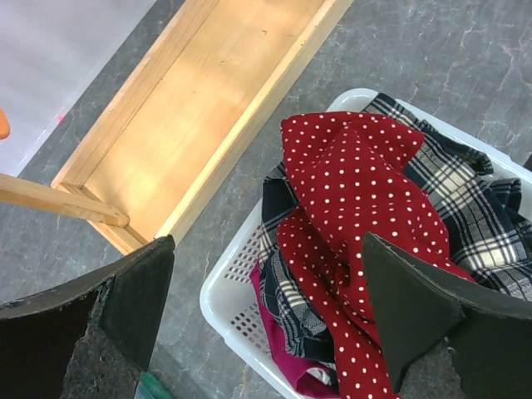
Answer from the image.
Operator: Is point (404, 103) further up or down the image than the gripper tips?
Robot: In the image, point (404, 103) appears further up.
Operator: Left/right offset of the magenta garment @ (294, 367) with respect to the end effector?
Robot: Approximately 26 mm to the right.
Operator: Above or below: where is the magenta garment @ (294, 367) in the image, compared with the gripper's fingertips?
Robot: In the image, the magenta garment @ (294, 367) is below the gripper's fingertips.
